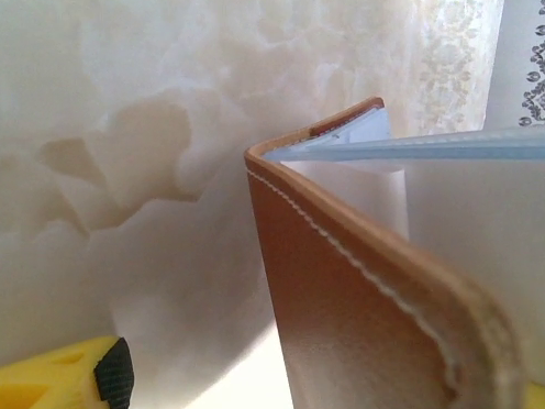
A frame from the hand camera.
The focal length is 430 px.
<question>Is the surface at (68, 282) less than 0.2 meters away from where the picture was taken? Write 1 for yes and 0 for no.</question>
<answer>1</answer>
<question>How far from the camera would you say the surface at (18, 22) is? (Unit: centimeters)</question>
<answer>About 6.8 centimeters.</answer>
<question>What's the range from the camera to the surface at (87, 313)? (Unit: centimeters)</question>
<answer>About 9.1 centimeters.</answer>
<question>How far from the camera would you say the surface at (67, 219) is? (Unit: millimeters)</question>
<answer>About 83 millimeters.</answer>
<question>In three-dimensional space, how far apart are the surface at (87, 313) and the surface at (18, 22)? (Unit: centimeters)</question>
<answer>About 5.9 centimeters.</answer>
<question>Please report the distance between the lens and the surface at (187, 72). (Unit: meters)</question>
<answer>About 0.104 meters.</answer>
